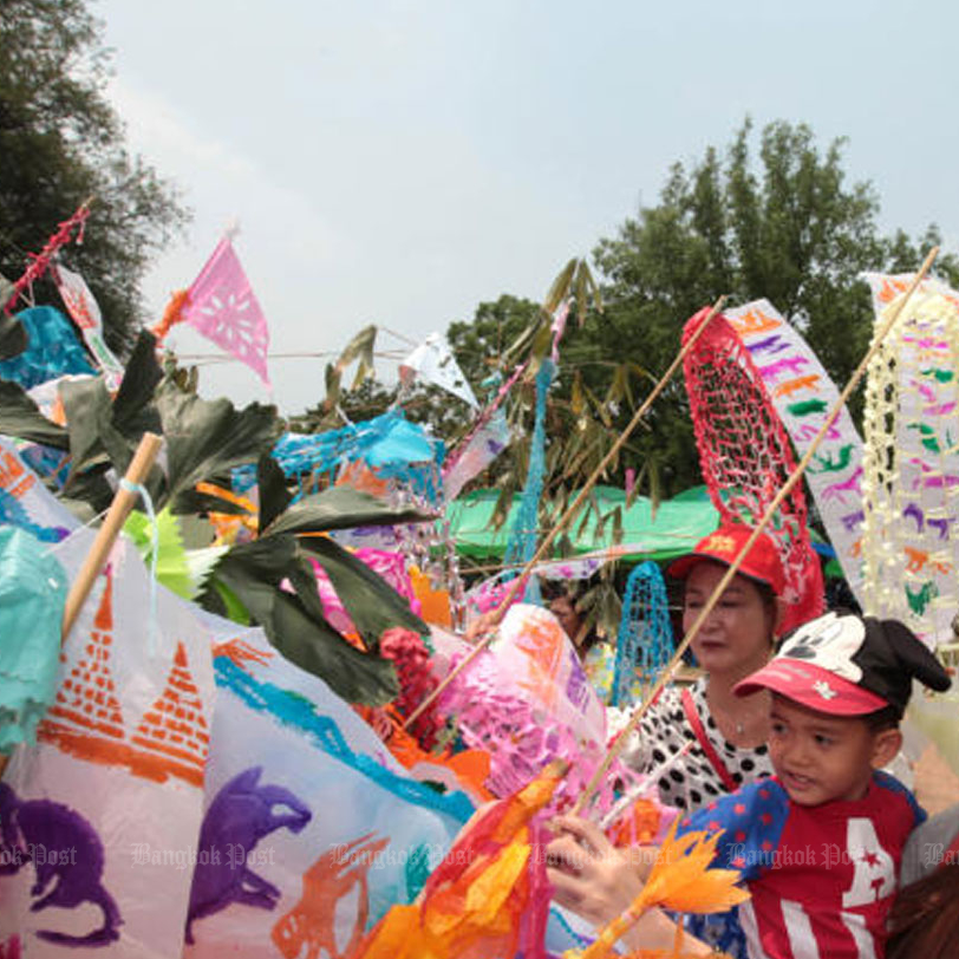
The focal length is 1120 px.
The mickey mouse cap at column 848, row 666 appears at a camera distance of 133.7cm.
